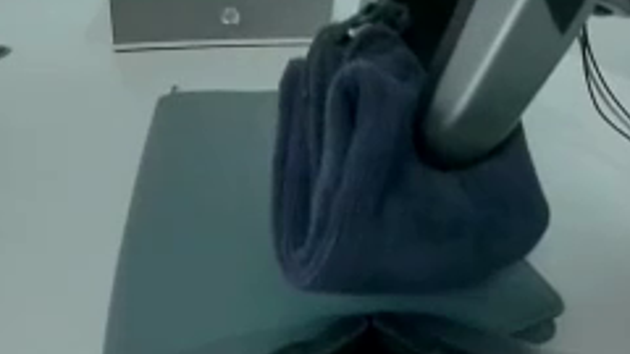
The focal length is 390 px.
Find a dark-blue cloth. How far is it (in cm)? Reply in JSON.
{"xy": [366, 218], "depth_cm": 9.6}
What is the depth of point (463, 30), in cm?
11.5
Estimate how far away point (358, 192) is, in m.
0.094
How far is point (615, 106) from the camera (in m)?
0.380
